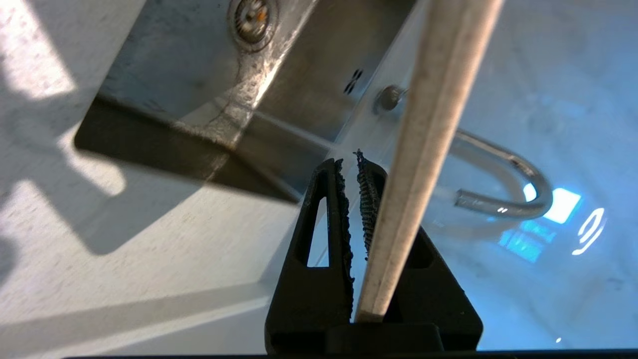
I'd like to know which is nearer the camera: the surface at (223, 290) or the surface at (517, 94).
I'd say the surface at (223, 290).
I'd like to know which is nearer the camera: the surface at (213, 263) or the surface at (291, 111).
I'd say the surface at (213, 263).
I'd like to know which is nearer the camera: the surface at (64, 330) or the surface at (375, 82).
I'd say the surface at (64, 330).
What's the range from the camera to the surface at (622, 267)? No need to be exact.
48 centimetres or so.
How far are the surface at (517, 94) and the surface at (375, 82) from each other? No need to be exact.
Roughly 26 centimetres in a straight line.
